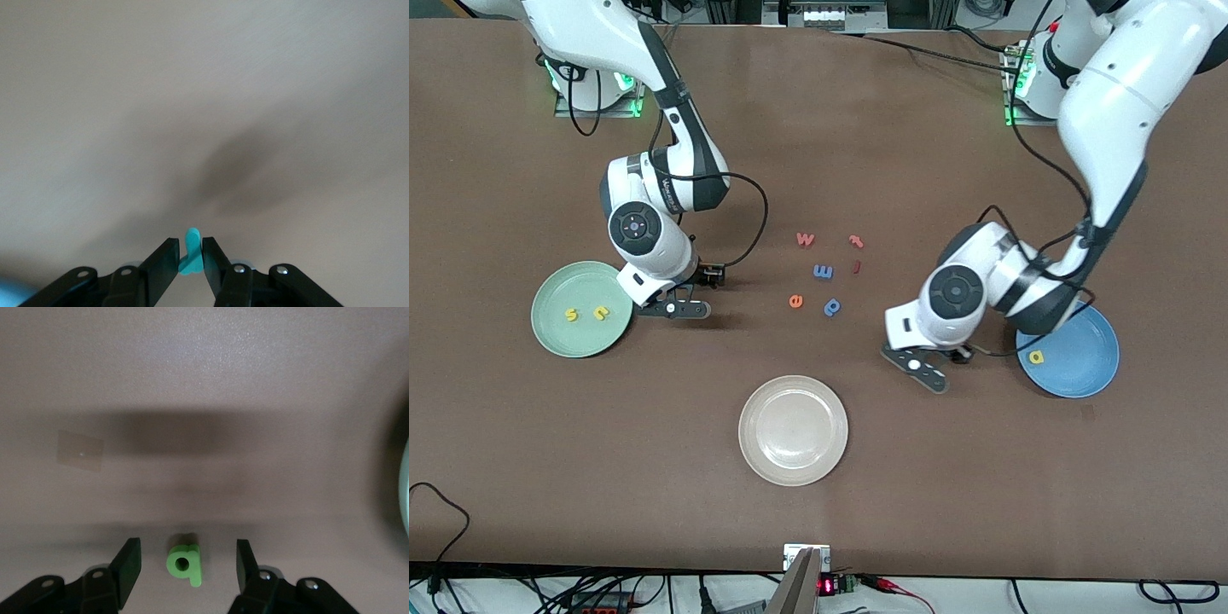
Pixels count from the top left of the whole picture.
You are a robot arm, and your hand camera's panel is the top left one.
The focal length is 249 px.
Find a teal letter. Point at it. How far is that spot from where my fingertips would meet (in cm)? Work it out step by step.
Where the fingertips would meet: at (190, 249), depth ≈ 16.4 cm
Teal letter: at (190, 250), depth ≈ 14.1 cm
Ahead = object depth - fingertip depth = 14.1 - 16.4 = -2.3 cm
Right of the fingertips ≈ 0.1 cm
Down from the fingertips ≈ -0.9 cm
Distance = sqrt(ahead^2 + right^2 + down^2) = sqrt((-2.3)^2 + 0.1^2 + (-0.9)^2) = 2.5 cm
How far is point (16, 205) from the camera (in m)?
0.199
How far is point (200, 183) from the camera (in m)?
0.187
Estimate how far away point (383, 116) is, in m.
0.169
